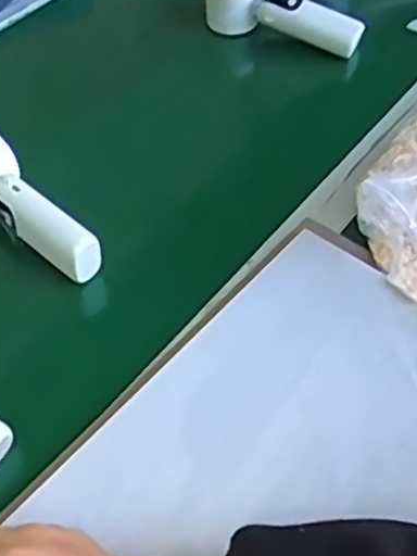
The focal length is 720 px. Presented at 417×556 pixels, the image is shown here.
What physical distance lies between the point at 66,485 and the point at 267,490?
0.12 meters

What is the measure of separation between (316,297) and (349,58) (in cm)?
33.1

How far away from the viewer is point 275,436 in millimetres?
443

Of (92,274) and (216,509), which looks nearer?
(216,509)

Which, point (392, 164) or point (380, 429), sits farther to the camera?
point (392, 164)

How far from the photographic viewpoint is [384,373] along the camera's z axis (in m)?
0.47

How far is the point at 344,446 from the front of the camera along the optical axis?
1.459 ft

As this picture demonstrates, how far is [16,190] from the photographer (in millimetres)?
538

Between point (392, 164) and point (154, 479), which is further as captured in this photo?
point (392, 164)

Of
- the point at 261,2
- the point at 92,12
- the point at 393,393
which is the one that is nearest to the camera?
the point at 393,393

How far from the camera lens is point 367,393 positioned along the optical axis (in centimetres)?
46.2

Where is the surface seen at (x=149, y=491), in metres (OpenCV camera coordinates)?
(-0.035, 0.126, 0.427)

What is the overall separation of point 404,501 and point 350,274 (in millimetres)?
162

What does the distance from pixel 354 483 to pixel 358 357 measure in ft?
0.27

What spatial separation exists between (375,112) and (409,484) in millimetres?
444

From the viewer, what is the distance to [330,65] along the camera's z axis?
0.73 metres

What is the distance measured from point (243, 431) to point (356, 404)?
74 millimetres

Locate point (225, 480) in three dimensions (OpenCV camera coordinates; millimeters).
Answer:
(10, 119, 427)

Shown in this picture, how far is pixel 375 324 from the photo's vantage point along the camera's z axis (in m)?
0.49

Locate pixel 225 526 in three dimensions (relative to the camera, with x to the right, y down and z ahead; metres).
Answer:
(0.009, 0.140, 0.412)

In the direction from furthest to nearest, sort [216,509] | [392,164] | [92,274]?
[392,164] → [92,274] → [216,509]

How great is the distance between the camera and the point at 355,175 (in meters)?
0.60

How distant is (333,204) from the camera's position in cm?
57.1
